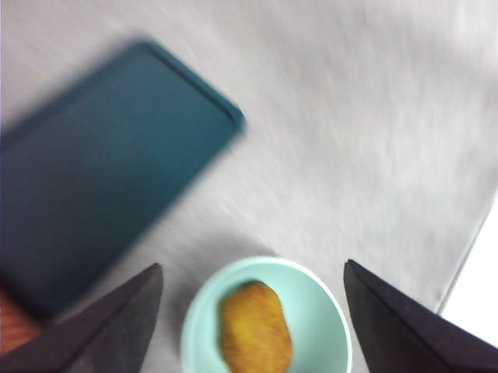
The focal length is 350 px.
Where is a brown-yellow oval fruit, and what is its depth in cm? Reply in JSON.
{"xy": [257, 343], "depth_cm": 25.8}
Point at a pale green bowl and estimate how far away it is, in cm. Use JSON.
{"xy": [317, 324], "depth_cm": 29.2}
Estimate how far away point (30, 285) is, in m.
0.28
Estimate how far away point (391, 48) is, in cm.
47.2
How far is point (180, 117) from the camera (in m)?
0.37
